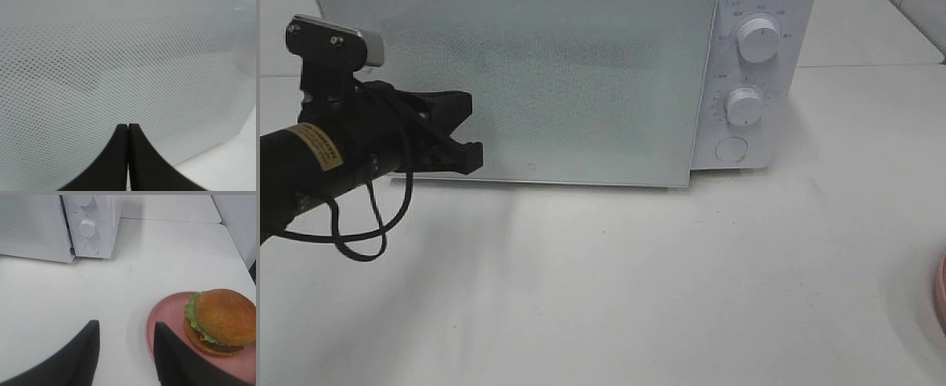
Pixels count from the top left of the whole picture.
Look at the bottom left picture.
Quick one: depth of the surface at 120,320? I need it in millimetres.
411 millimetres

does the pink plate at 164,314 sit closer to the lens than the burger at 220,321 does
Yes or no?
No

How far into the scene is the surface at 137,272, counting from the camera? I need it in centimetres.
50.7 centimetres

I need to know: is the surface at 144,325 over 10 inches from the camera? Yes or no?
Yes

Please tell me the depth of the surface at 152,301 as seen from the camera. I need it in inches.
17.6 inches

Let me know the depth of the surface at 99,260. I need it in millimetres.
537 millimetres

